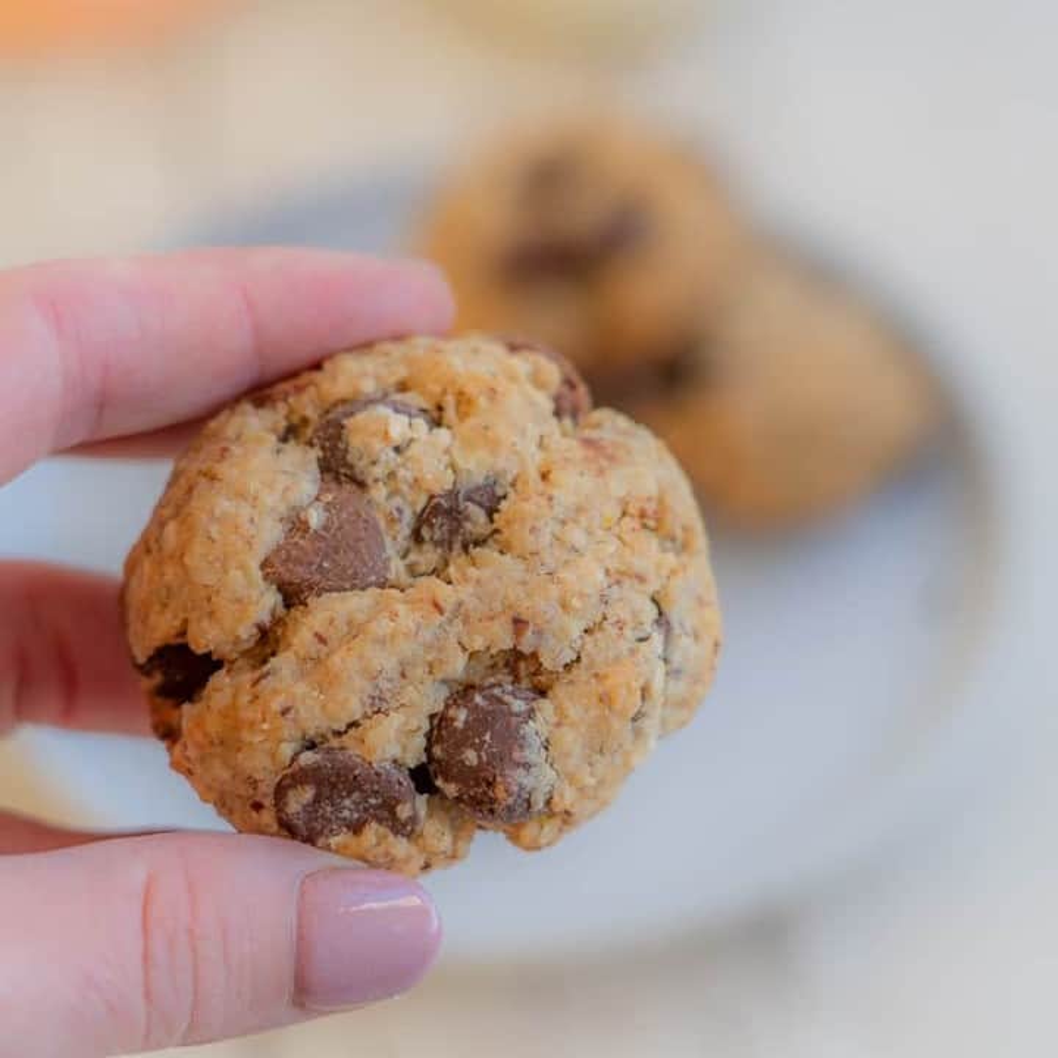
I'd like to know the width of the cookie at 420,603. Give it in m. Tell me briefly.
To grasp the cookie at 420,603, the gripper must open about 0.052 m.

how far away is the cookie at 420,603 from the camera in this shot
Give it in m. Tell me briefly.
The z-distance from the camera to the cookie at 420,603 is 0.187 m.

